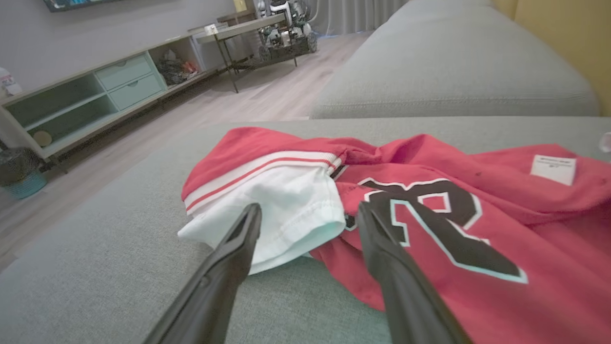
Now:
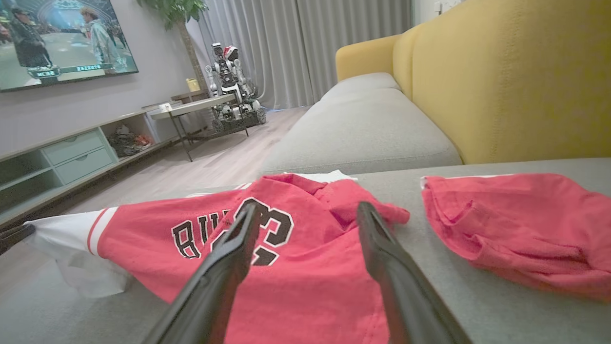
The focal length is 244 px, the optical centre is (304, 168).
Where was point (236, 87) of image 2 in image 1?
[286, 6]
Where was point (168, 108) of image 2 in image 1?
[214, 30]
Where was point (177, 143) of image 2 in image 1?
[223, 72]
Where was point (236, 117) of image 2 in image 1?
[284, 44]
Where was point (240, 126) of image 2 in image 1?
[288, 54]
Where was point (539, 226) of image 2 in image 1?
out of view
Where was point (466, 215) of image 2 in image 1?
out of view
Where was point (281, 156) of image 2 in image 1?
[343, 88]
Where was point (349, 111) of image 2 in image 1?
[433, 34]
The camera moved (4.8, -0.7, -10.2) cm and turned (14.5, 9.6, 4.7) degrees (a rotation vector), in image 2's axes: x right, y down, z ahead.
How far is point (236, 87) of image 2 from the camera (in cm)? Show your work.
Same point in image 1: (286, 6)
Lens distortion: small
With the camera's turn undone = (286, 6) rotated by (-14.5, -9.6, -4.7) degrees = (239, 84)
Disparity in x = 239 - 236 = 3 px, too small to triangulate
Depth ≈ 263.5 cm
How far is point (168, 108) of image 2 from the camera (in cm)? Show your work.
Same point in image 1: (214, 30)
Lens distortion: small
With the camera's turn undone = (214, 30) rotated by (-14.5, -9.6, -4.7) degrees = (167, 104)
Disparity in y = 104 - 108 = -4 px, too small to triangulate
Depth ≈ 197.3 cm
